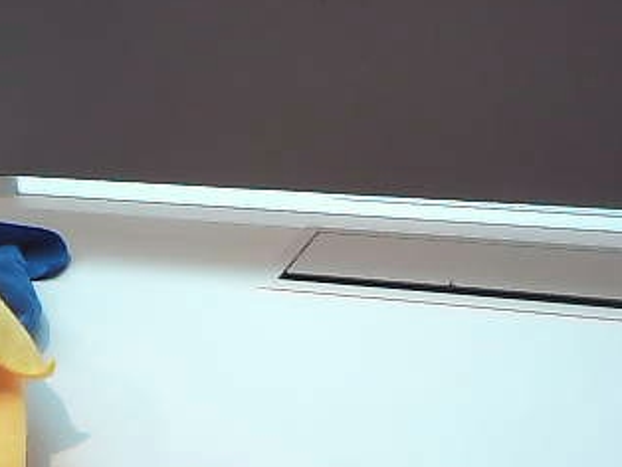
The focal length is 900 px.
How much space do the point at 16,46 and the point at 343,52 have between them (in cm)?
28.8

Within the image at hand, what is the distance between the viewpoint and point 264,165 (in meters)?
0.74

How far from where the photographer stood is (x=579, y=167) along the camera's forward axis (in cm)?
66.4

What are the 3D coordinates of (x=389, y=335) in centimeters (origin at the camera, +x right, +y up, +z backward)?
(4.8, -6.2, -55.0)

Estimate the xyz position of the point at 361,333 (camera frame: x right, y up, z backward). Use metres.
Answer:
(0.031, -0.061, -0.555)

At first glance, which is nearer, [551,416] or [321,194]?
[551,416]

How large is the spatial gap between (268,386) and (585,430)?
0.17 meters

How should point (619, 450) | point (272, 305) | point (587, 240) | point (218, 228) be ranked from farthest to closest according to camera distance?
1. point (218, 228)
2. point (587, 240)
3. point (272, 305)
4. point (619, 450)

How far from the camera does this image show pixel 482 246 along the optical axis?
67.0cm

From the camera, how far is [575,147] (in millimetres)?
660

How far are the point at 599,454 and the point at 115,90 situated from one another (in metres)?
0.50

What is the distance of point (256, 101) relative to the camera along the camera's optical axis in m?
0.72

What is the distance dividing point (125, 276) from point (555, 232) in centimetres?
32.4

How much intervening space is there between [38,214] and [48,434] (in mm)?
355

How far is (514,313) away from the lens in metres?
0.57

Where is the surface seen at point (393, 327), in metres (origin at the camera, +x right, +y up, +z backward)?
(0.051, -0.059, -0.561)

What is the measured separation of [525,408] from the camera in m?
0.47

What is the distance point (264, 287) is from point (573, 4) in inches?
11.59

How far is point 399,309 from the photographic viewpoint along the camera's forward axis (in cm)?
58.1

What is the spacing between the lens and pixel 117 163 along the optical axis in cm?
78.7

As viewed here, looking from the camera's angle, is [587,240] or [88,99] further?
[88,99]

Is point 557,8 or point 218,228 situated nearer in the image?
point 557,8

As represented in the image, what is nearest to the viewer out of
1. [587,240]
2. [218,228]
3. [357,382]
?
[357,382]
